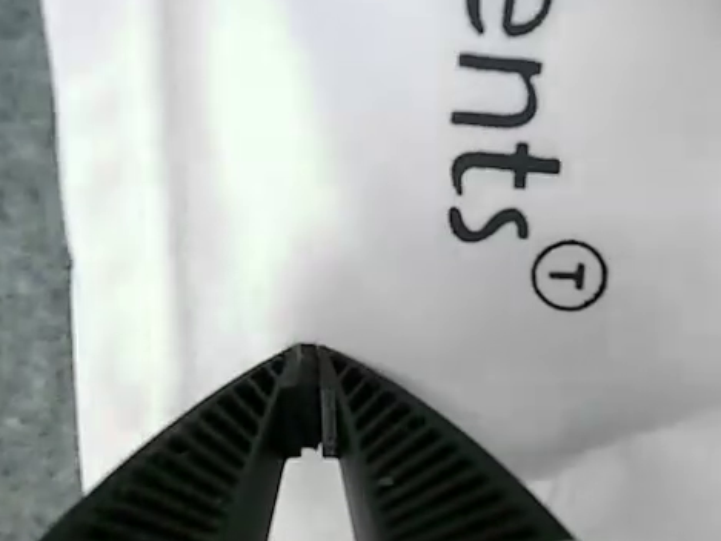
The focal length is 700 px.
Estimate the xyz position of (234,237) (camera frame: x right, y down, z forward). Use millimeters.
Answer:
(-22, -6, 124)

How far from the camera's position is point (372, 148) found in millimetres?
120

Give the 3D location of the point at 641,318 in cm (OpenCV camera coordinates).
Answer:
(5.2, 0.9, 13.0)

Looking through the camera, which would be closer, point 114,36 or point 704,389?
point 114,36

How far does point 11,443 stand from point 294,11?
0.095 m

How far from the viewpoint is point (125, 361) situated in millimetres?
127

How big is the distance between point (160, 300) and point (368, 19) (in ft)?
0.198

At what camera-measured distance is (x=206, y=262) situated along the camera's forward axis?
124mm

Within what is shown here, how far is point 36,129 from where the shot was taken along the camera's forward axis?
0.382 feet

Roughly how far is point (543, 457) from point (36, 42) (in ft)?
0.386

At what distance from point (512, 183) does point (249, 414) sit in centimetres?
5.9

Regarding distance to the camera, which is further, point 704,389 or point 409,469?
point 704,389

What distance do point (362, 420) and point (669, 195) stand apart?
2.62 inches

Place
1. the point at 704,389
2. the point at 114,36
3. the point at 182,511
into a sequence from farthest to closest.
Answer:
the point at 704,389 > the point at 114,36 > the point at 182,511

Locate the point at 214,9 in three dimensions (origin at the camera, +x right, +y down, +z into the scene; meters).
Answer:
(-0.024, -0.042, 0.112)

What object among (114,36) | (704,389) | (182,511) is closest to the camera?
(182,511)

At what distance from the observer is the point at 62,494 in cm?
13.7

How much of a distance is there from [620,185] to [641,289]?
0.020m

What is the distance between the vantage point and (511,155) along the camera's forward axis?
0.122 m

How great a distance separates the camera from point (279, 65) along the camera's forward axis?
11.5 cm

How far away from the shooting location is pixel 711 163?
12.2 centimetres

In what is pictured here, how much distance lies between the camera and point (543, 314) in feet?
0.427
